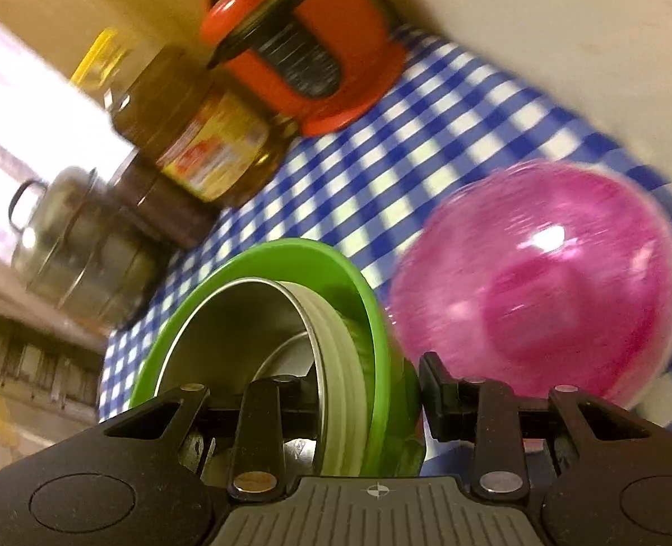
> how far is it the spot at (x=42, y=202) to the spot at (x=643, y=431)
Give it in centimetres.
Close to 81.8 cm.
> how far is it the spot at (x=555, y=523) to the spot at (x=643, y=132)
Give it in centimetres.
Close to 30.4 cm.
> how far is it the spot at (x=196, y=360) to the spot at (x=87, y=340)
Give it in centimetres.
Close to 248.8 cm.
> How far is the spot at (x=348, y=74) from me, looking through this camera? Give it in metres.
0.500 m.
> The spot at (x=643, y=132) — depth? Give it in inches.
9.2 in or so.
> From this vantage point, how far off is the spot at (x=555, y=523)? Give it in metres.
0.045 m from the camera.
